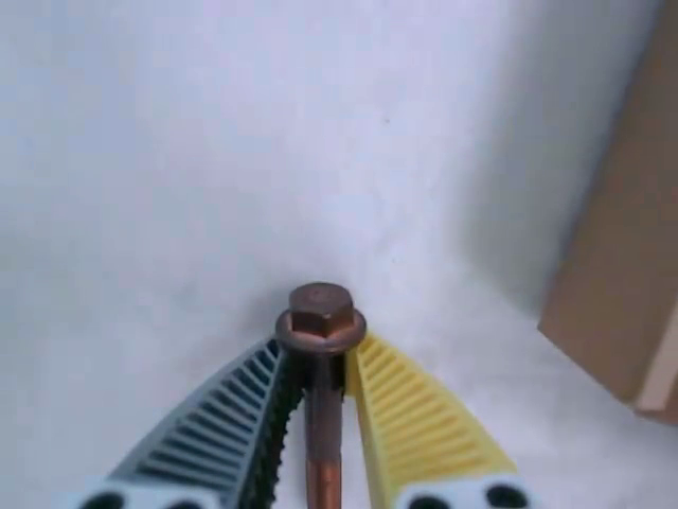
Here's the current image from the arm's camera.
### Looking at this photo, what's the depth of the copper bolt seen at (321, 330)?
In this image, the depth of the copper bolt seen at (321, 330) is roughly 10.8 cm.

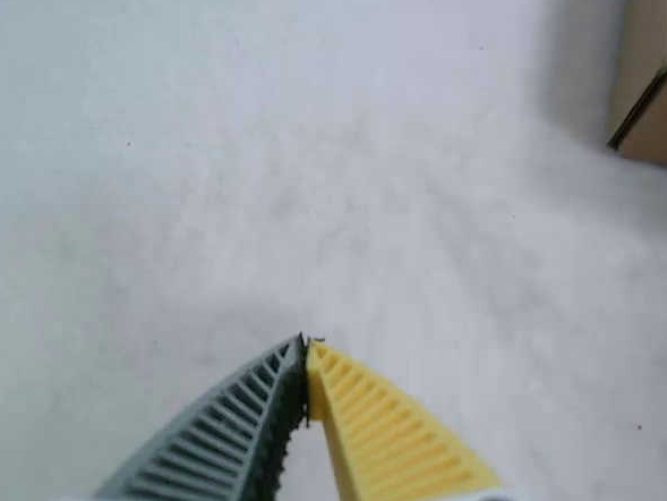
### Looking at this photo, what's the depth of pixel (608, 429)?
In this image, the depth of pixel (608, 429) is roughly 14.9 cm.

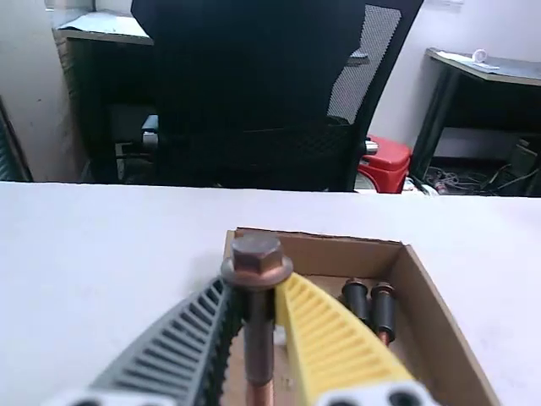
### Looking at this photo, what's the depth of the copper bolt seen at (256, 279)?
In this image, the depth of the copper bolt seen at (256, 279) is roughly 11.5 cm.

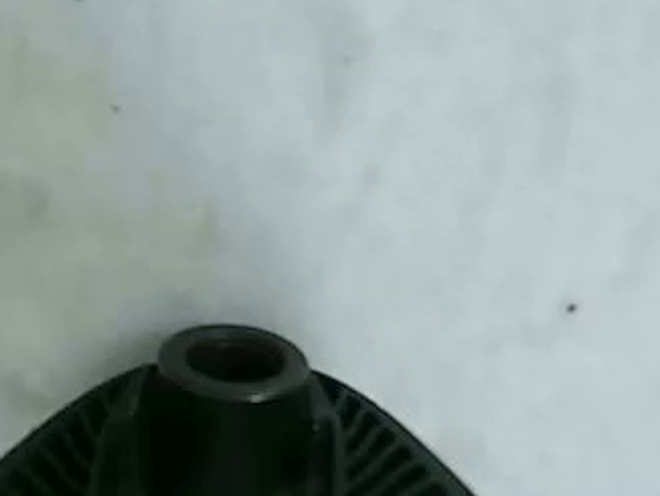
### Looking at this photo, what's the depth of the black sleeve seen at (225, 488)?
In this image, the depth of the black sleeve seen at (225, 488) is roughly 11.5 cm.

